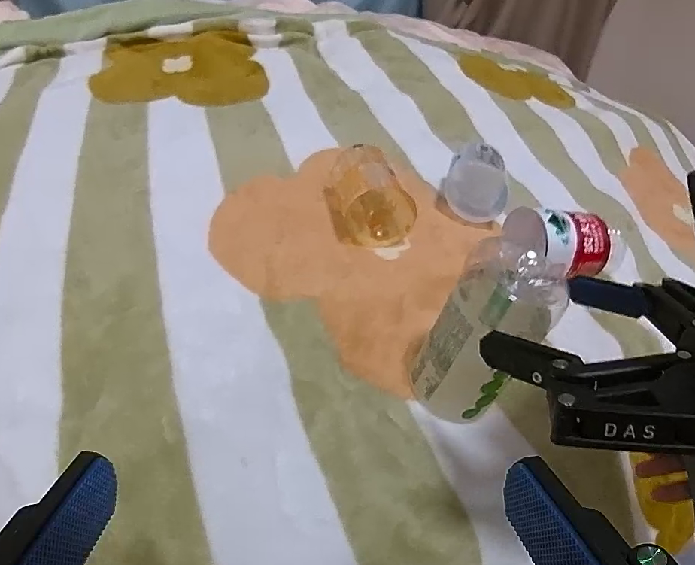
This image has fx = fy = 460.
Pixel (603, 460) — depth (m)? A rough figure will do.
0.27 m

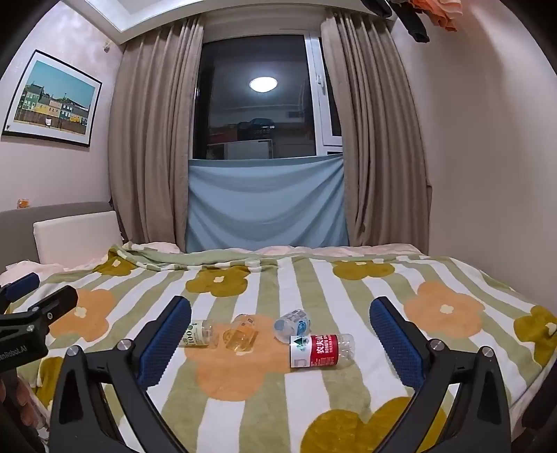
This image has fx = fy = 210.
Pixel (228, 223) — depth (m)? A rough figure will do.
1.32 m

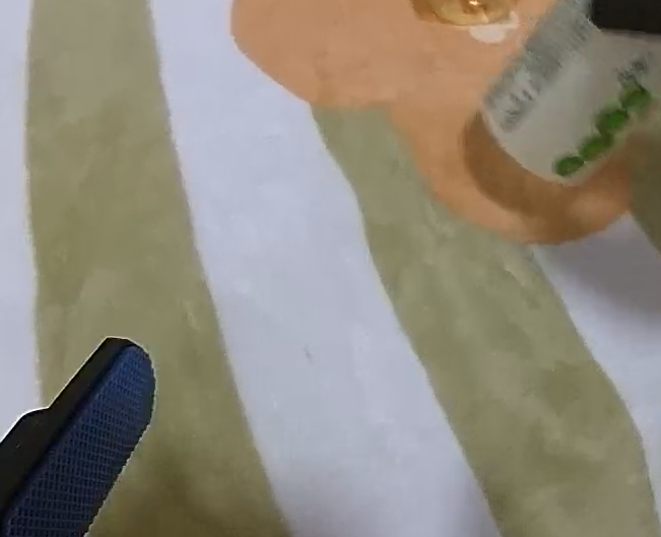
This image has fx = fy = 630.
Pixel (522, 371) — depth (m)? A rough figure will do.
0.23 m

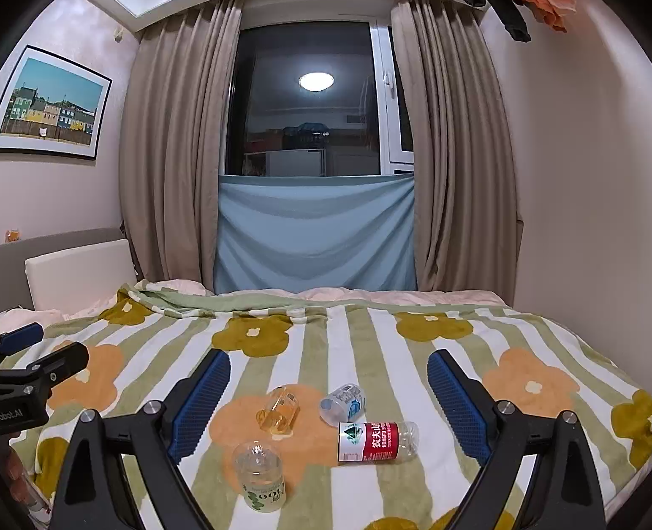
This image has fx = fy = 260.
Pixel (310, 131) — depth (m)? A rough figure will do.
1.31 m

